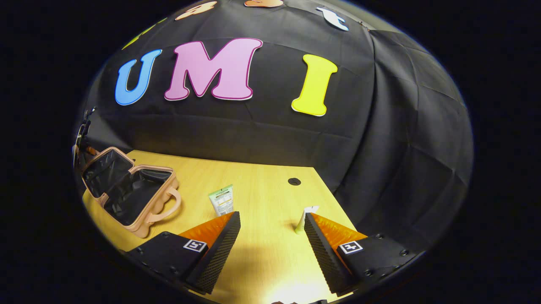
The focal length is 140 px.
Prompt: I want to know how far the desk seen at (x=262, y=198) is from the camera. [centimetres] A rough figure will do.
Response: 44cm

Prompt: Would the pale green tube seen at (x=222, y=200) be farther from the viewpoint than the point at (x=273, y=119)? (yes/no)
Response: No

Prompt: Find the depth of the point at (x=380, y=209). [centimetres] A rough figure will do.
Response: 50cm

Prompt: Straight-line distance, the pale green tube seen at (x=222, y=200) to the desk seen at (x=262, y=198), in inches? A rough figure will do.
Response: 8in

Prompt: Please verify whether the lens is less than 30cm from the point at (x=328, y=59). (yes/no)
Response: No

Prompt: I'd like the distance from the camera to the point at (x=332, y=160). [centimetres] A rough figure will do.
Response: 67cm

